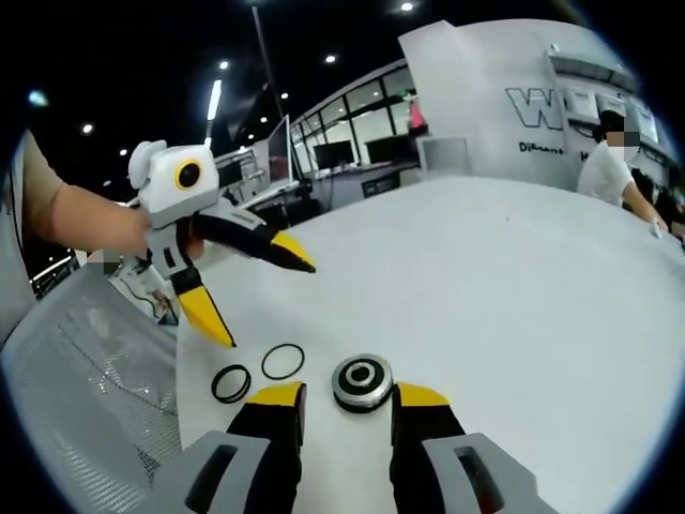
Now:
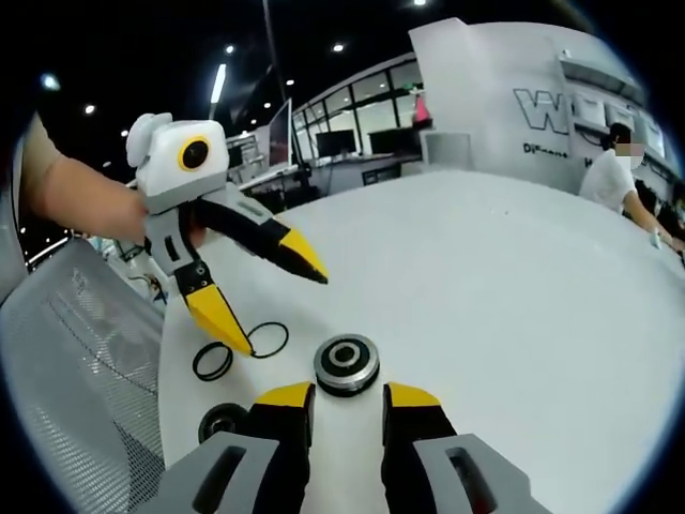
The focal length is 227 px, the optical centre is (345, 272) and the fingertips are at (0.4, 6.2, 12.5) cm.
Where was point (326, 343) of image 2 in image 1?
[342, 363]
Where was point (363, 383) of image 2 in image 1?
[379, 400]
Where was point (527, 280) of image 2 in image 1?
[528, 285]
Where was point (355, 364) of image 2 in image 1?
[371, 383]
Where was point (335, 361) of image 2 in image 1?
[352, 381]
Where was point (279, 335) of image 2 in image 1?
[295, 357]
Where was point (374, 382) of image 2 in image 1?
[388, 398]
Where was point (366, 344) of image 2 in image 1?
[380, 363]
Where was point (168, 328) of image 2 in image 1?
[182, 349]
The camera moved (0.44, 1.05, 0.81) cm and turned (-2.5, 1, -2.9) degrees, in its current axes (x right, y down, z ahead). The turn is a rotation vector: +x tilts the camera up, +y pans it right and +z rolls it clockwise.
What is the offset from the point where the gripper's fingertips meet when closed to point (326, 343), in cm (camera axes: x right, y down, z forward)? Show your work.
Match in image 1: (342, 363)
Lens distortion: small
With the camera's turn undone = (342, 363) rotated by (2.5, -1, 2.9) degrees = (334, 351)
Parallax in x = 334 − 326 = 8 px, too small to triangulate
Depth ≈ 15.1 cm
Right of the camera ≈ -1.3 cm
Down from the camera ≈ 4.9 cm
Offset = (right, down, depth) − fingertips = (-1.3, 4.9, 15.1) − (0.4, 6.2, 12.5) = (-1.7, -1.3, 2.6) cm
Between the fingers? no
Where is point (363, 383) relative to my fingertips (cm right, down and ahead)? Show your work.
Match in image 1: (379, 400)
Lens distortion: too large to triangulate
Depth ≈ 12.7 cm
Right of the camera ≈ 1.1 cm
Down from the camera ≈ 6.8 cm
Offset = (right, down, depth) − fingertips = (1.1, 6.8, 12.7) − (0.4, 6.2, 12.5) = (0.7, 0.6, 0.2) cm
Between the fingers? yes
